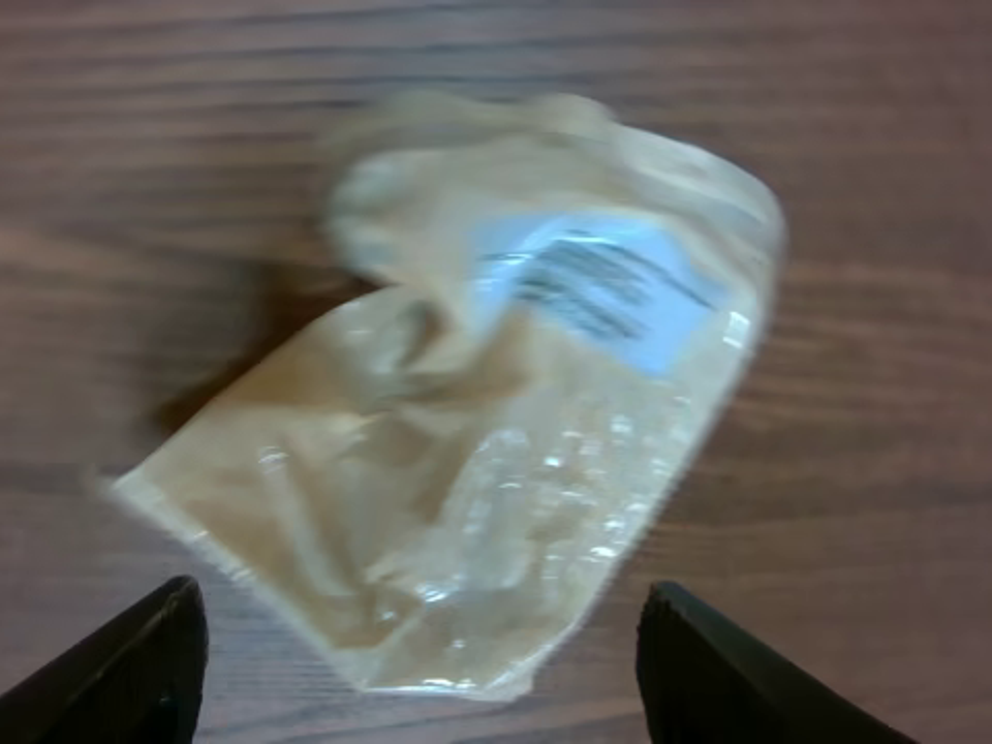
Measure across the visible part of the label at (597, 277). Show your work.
True size: about 2.9 cm
Edge pixels: (577, 331), (620, 218)
Size in the image = sqrt((620 - 577)^2 + (331 - 218)^2) = 121 px
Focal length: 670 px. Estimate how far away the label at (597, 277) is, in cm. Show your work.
Distance = focal length * true size / size in the image = 670 * 2.9 / 121 = 16.1 cm
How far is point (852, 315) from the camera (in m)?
0.218
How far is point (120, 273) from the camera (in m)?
0.193
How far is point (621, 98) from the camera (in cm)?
19.3
